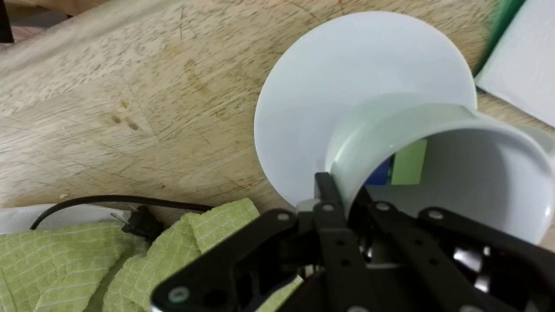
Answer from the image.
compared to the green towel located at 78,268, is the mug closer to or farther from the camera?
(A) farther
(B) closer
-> (B)
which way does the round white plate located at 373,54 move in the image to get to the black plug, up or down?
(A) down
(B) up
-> (A)
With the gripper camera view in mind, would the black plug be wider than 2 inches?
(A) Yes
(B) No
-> (B)
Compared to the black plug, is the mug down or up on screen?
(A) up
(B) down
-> (A)
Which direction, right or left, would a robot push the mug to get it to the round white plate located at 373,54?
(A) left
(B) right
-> (A)
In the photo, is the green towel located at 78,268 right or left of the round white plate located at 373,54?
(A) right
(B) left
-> (B)
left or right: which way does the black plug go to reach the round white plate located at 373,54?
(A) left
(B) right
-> (B)
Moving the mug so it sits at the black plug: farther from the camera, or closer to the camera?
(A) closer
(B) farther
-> (B)
